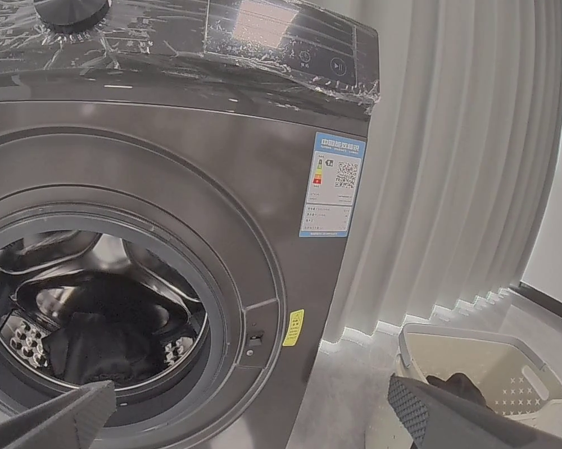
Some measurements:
Question: How far away from the viewer does point (174, 242) sit?
Options: 7.2 inches | 10.3 inches | 14.9 inches | 21.4 inches
Answer: 10.3 inches

Question: Which is closer to the camera if you compare point (427, 303) and point (290, 448)?
Options: point (290, 448) | point (427, 303)
Answer: point (290, 448)

Question: Please give distance of point (290, 448) from point (336, 358).
Options: 35.4 inches | 16.6 inches
Answer: 16.6 inches

Question: Let me know the depth of point (336, 358).
Options: 82.4 inches | 364.9 inches | 39.2 inches | 173.5 inches
Answer: 39.2 inches

Question: What's the depth of point (370, 86) in this frame?
Options: 11.2 inches | 20.3 inches
Answer: 11.2 inches

Question: Looking at this photo, what's the depth of point (86, 123)?
Options: 23.4 inches | 7.7 inches | 13.4 inches
Answer: 7.7 inches

Question: Under 20 inches from the camera, point (423, 200)?
Options: No | Yes
Answer: No

Question: Point (86, 123) to point (427, 303), how far?
Options: 29.8 inches | 57.7 inches
Answer: 57.7 inches

